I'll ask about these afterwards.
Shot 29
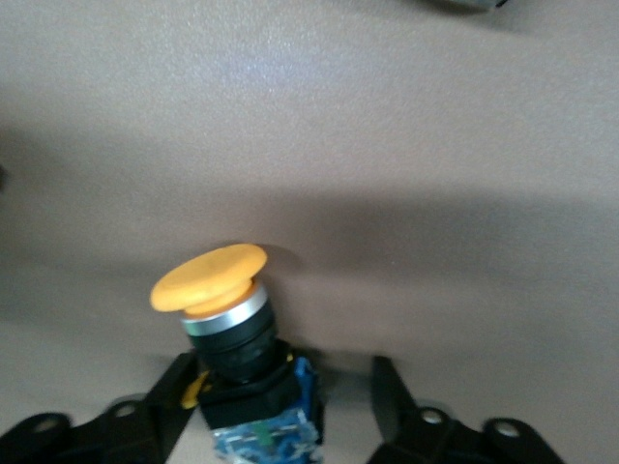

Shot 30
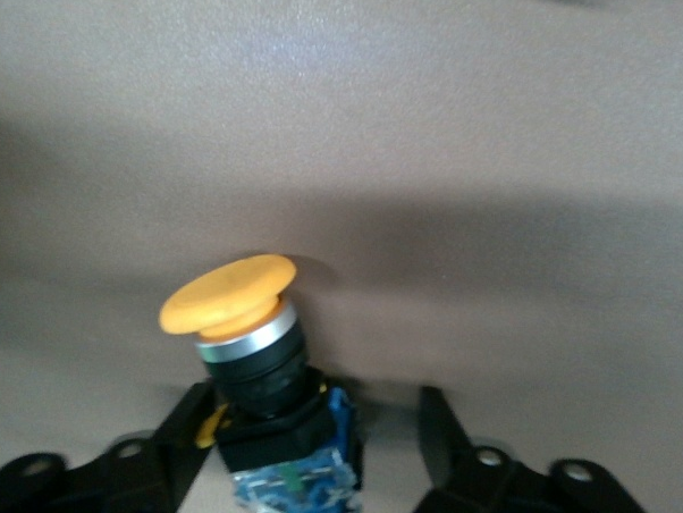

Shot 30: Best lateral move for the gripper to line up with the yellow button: left.
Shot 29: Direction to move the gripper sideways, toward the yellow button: left.
